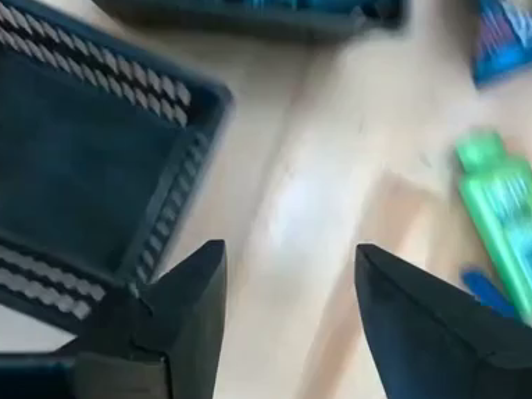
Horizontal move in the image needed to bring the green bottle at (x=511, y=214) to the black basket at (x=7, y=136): left.
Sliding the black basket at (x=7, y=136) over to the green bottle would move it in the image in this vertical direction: down.
